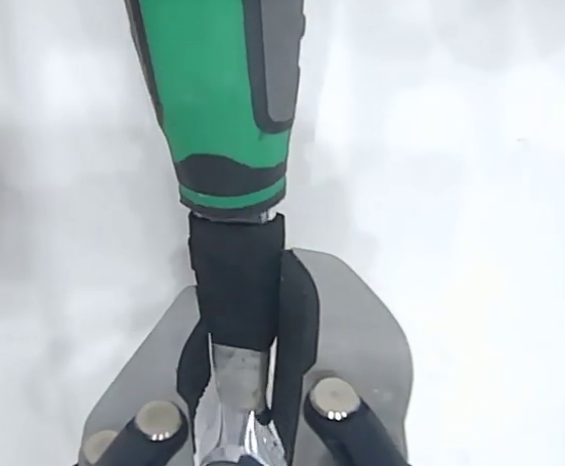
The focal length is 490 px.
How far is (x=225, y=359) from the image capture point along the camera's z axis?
4.42 inches

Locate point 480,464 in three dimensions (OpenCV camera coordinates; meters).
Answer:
(0.077, 0.094, 0.191)

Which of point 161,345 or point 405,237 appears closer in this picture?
point 161,345

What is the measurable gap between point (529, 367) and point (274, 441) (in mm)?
100

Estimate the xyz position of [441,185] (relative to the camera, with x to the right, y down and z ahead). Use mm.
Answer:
(40, -10, 131)

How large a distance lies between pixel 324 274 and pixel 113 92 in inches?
2.51

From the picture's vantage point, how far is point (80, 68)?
0.11 metres

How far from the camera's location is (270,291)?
10.6cm

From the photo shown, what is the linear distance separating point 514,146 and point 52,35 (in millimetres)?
112

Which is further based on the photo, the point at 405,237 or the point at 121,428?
the point at 405,237

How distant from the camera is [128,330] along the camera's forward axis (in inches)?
5.75

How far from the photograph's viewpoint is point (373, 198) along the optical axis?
131mm

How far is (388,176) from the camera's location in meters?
0.13

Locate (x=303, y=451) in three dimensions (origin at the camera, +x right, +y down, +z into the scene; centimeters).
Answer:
(0.3, 3.9, 8.3)

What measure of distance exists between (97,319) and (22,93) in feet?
0.22

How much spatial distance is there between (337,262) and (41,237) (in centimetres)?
7.9

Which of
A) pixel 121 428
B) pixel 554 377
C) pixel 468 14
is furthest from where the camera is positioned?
pixel 554 377

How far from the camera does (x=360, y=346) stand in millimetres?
96

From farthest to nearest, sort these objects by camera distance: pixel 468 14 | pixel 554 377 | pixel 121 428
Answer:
pixel 554 377, pixel 468 14, pixel 121 428

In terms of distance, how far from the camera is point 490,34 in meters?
0.11

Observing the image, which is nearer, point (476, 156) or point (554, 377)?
point (476, 156)

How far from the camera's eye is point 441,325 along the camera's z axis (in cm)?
15.5

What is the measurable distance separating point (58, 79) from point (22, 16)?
1.4cm
